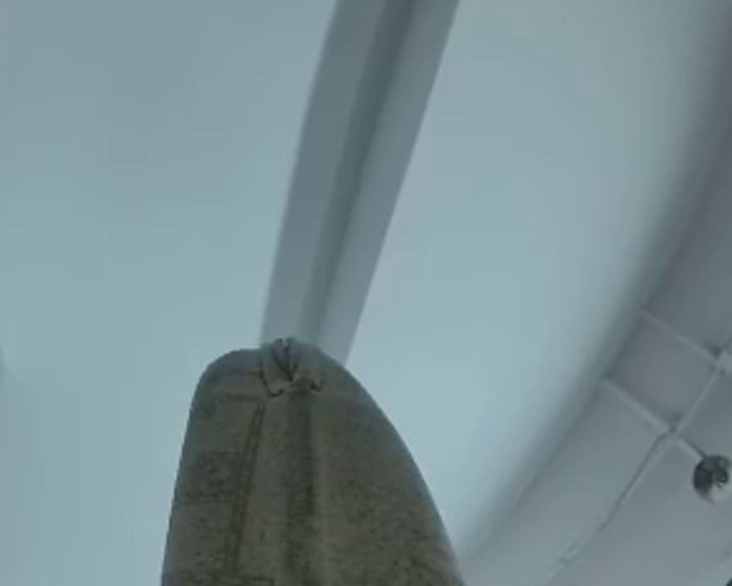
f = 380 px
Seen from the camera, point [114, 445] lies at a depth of 82.9 centimetres.
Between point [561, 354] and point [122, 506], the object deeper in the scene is point [561, 354].
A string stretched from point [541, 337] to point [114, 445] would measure 143.2 centimetres.
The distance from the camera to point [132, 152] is 67.1 centimetres.
